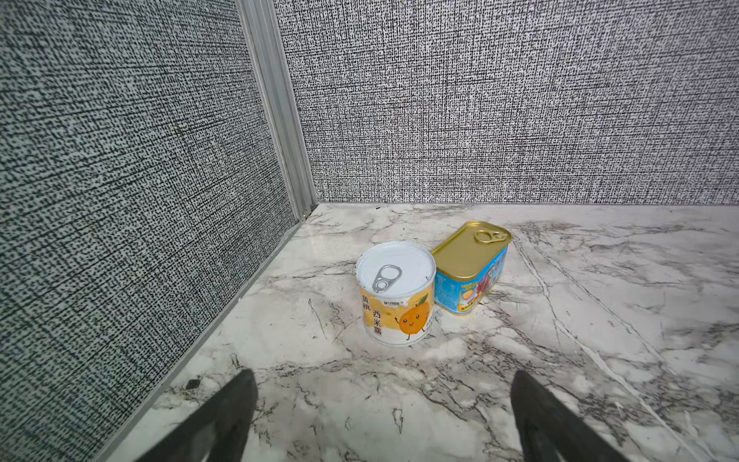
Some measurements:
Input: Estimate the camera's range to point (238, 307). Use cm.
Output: 28 centimetres
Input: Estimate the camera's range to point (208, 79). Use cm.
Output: 36 centimetres
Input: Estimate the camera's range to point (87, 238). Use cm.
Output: 24 centimetres
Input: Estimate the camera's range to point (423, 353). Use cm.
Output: 22 centimetres
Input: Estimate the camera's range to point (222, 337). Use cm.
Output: 25 centimetres
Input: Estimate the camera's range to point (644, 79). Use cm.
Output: 36 centimetres
